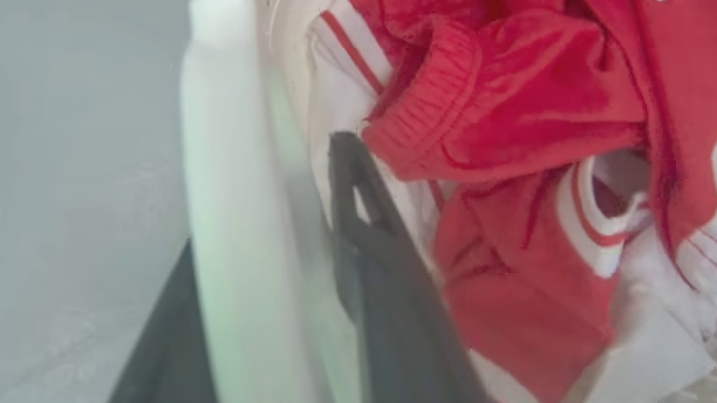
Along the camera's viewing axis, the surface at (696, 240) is 17 centimetres out.
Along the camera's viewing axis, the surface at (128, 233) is 25 centimetres out.
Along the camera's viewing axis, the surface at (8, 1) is 24 centimetres out.
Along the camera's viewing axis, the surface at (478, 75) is 15 centimetres out.
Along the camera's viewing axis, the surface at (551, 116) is 16 centimetres out.
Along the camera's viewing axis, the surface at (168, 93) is 25 centimetres out.
